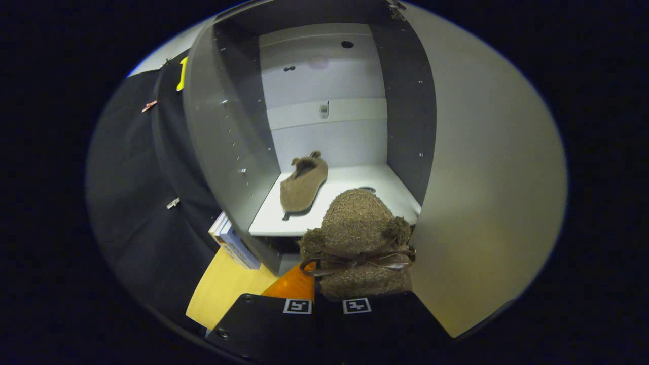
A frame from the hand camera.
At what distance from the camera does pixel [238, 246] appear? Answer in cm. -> about 42.0 centimeters
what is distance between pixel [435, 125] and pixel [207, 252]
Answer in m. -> about 1.255 meters
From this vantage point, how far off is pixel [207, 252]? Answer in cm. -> about 78.6 centimeters
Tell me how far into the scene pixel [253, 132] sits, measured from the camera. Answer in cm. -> about 34.9 centimeters
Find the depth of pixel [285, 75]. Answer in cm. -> about 34.9 centimeters
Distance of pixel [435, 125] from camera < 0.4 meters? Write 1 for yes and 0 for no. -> 1
